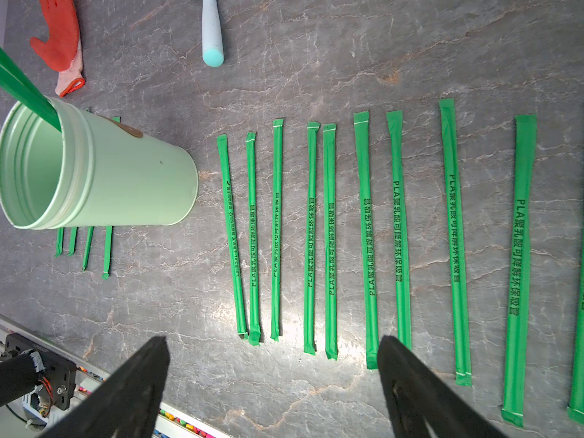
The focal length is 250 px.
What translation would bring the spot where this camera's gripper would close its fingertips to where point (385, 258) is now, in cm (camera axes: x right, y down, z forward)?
(9.9, -1.3, 15.7)

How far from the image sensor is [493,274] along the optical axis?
0.755 feet

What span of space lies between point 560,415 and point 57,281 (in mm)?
652

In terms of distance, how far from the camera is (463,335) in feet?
0.76

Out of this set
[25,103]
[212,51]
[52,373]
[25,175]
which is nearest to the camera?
[25,103]

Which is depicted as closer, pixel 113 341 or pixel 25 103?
pixel 25 103

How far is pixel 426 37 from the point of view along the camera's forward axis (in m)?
0.24

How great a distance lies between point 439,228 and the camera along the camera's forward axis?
241 millimetres

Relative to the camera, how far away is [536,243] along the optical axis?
222 mm

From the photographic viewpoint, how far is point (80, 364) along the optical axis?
38.1 cm

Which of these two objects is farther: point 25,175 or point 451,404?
point 25,175

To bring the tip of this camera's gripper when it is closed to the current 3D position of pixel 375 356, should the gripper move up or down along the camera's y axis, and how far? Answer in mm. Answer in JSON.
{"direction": "down", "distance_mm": 77}

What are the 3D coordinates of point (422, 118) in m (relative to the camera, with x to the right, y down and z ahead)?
(0.123, -0.090, 0.246)

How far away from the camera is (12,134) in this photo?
0.617ft

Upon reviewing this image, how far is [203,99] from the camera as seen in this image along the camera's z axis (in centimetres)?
31.8

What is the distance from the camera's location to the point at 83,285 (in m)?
0.38

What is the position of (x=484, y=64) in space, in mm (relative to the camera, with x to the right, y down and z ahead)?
(170, -129, 232)

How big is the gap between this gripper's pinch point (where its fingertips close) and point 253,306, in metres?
0.20

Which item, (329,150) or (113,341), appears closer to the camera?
(329,150)

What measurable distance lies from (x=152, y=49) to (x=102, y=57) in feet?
0.38

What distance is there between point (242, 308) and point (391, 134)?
9.48 inches

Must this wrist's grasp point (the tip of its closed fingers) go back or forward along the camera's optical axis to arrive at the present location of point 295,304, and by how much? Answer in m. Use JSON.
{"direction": "forward", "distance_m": 0.182}

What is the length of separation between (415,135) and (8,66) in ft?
1.03

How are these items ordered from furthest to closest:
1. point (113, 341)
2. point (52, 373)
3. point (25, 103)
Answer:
point (52, 373), point (113, 341), point (25, 103)

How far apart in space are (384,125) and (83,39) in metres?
0.52

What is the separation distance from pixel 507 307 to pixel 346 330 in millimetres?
136

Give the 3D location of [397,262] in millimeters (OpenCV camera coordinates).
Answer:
(99, 38, 245)
